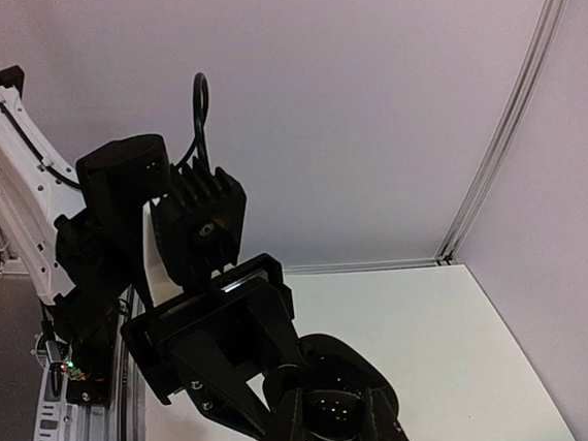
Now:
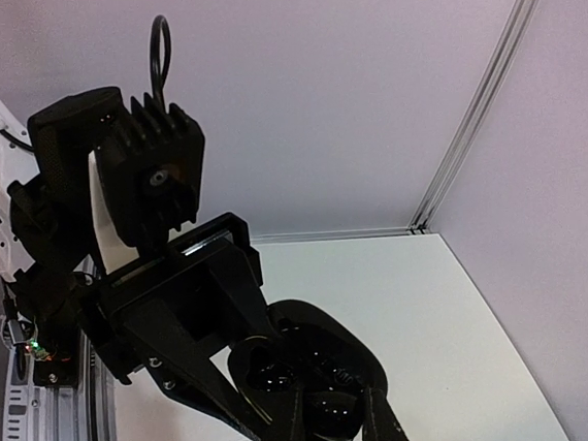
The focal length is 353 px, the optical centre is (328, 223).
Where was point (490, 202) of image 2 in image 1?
[514, 233]
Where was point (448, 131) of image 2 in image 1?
[472, 163]
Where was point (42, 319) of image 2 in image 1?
[79, 341]
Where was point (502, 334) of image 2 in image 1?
[526, 362]
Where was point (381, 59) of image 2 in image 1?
[405, 95]
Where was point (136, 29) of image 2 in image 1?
[170, 68]
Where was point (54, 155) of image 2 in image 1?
[104, 197]
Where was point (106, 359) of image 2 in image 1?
[150, 382]
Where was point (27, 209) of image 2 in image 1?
[73, 241]
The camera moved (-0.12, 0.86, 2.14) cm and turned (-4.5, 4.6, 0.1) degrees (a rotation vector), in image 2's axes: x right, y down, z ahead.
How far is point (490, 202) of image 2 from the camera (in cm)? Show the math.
Match in image 1: (514, 233)
Lens distortion: too large to triangulate
Depth ≈ 67.8 cm
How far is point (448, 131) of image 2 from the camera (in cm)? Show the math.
Match in image 1: (472, 163)
Lens distortion: too large to triangulate
Depth ≈ 71.7 cm
